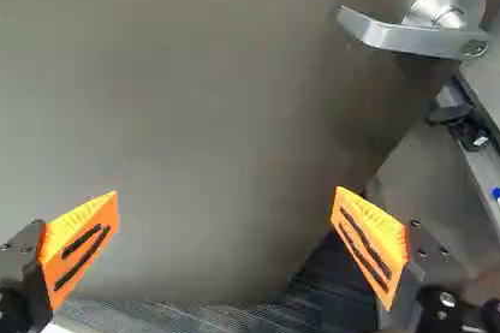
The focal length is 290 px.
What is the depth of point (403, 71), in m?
0.34
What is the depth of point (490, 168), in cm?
61.8
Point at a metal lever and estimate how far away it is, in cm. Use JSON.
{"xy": [440, 27], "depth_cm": 27.8}
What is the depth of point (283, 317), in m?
0.95
